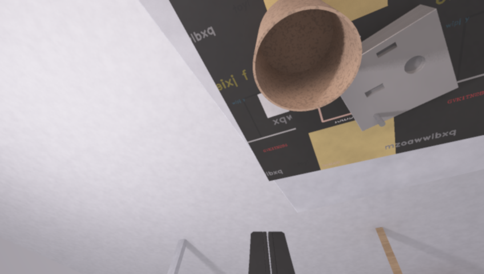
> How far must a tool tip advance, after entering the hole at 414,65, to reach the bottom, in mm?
approximately 7 millimetres
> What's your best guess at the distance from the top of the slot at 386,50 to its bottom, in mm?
approximately 6 millimetres
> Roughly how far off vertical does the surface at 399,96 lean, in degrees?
approximately 90°
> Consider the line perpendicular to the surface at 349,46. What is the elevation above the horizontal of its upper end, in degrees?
approximately 0°
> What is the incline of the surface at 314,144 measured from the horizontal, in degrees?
approximately 0°
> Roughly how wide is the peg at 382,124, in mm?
approximately 7 millimetres
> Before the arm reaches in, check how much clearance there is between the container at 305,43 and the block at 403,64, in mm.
approximately 11 millimetres
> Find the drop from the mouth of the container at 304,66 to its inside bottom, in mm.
approximately 88 millimetres
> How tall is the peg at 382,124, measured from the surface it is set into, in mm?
approximately 20 millimetres
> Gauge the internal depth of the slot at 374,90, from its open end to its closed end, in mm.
approximately 4 millimetres
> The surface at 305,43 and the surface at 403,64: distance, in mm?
approximately 108 millimetres
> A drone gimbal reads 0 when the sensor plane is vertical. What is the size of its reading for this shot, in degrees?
approximately 51°
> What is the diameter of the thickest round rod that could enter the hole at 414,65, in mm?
approximately 20 millimetres
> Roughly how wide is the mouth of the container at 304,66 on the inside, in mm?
approximately 83 millimetres
